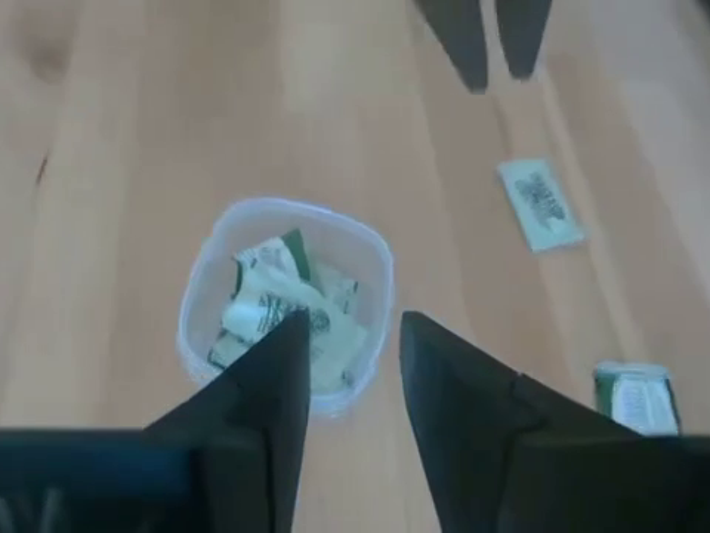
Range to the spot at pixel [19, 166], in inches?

10.3 in

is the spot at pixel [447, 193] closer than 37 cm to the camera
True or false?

true

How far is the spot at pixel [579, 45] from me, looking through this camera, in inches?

14.5 in

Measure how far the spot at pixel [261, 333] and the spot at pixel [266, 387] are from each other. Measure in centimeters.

14.3 cm

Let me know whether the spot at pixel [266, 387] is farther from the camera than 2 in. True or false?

true

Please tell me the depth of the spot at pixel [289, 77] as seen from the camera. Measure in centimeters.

31.7 cm

